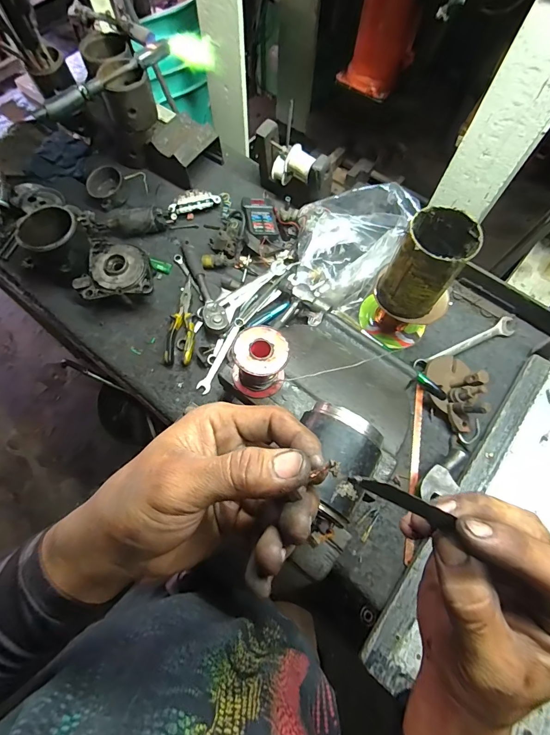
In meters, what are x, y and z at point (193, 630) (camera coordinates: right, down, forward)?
(-0.078, 0.250, 0.354)

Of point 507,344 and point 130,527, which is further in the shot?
point 507,344

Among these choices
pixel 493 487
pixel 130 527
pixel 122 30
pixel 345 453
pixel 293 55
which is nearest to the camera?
pixel 130 527

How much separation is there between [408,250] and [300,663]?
0.437 m

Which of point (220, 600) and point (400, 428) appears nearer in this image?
point (400, 428)

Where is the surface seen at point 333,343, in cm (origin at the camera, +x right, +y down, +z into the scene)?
(7.4, -3.1, 46.5)

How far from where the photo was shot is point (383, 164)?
133.2 cm

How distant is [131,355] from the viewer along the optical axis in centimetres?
70.0

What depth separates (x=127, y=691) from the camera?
0.252 metres

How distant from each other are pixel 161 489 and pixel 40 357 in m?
1.717

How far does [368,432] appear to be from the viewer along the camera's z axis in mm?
304

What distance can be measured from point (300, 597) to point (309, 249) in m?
0.982

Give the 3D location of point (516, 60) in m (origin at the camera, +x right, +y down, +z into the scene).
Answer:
(0.358, -0.456, 0.541)

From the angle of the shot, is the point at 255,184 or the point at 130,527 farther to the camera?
the point at 255,184

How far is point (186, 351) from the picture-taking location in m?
0.675

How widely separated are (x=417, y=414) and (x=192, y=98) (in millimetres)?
1159

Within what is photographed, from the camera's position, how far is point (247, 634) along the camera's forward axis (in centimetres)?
36.7

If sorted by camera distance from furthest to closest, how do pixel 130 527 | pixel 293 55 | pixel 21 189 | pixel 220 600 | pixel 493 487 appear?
pixel 293 55
pixel 21 189
pixel 493 487
pixel 220 600
pixel 130 527

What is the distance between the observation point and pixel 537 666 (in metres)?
0.179

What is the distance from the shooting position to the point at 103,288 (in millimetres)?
681

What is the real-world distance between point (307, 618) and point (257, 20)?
2.653 m

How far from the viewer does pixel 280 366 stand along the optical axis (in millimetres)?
336

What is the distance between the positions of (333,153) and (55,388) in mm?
1433
